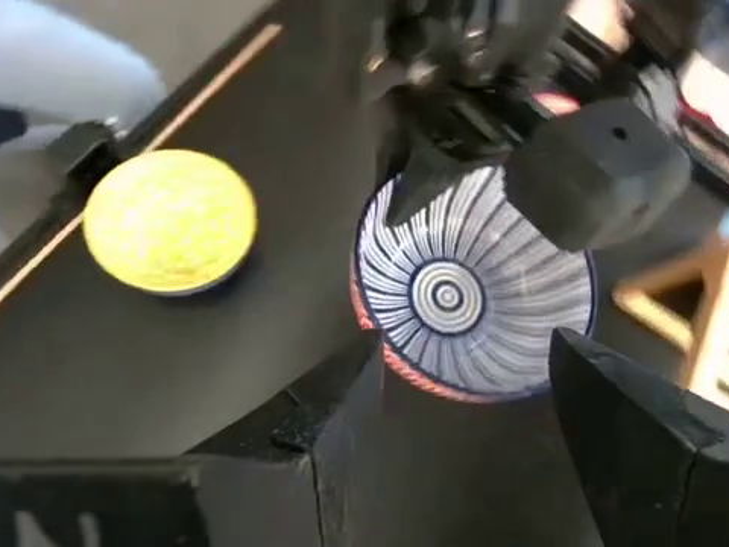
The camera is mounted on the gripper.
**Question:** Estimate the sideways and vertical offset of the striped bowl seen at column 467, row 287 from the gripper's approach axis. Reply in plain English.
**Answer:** Aligning the claw with the striped bowl seen at column 467, row 287 in the end effector's frame takes 0.007 metres to the right and 0.047 metres down.

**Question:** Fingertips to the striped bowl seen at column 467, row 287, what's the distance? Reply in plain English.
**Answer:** From the fingertips, the distance to the striped bowl comes to 0.162 metres.

